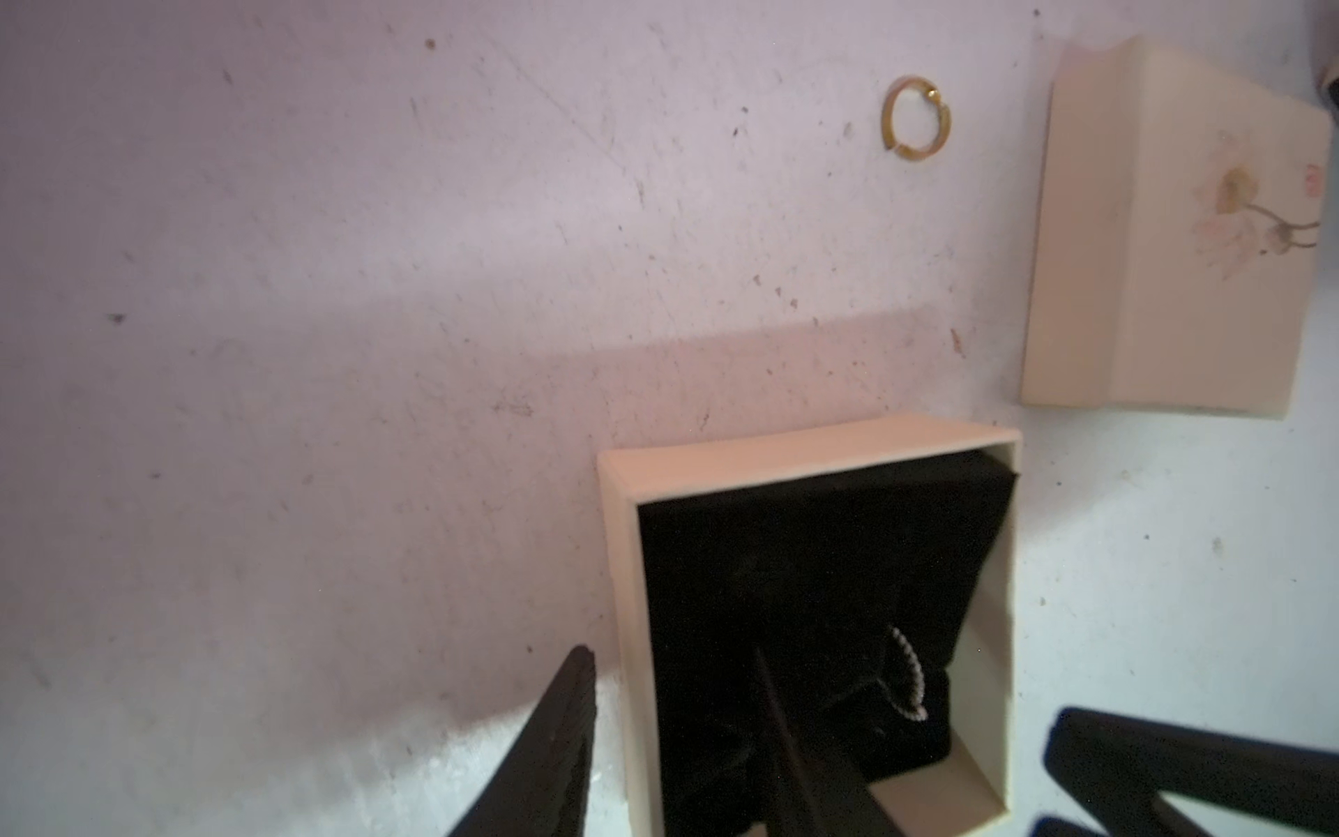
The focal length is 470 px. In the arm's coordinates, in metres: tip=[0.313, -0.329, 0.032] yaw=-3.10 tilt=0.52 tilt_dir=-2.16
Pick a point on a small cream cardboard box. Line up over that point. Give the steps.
Small cream cardboard box: at (1183, 184)
Spot straight below the gripper: (671, 677)
Offset right in the picture: about 0.136 m
Offset up in the picture: about 0.103 m
Picture right, in the arm's axes = (cos(yaw), sin(yaw)) = (cos(-3.10), sin(-3.10)) = (-0.999, -0.042)
Picture up, in the arm's axes = (-sin(yaw), cos(yaw)) = (0.042, -0.999)
Move = offset right * picture right + offset up * picture up = 0.136 * (-0.999, -0.042) + 0.103 * (0.042, -0.999) = (-0.132, -0.109) m
New position = tip + move = (0.313, -0.329) + (-0.132, -0.109) = (0.181, -0.438) m
Length of the move = sqrt((-0.132)^2 + (-0.109)^2) = 0.171 m
Lined up before moving (within 0.02 m)? 0.171 >= 0.02, so no
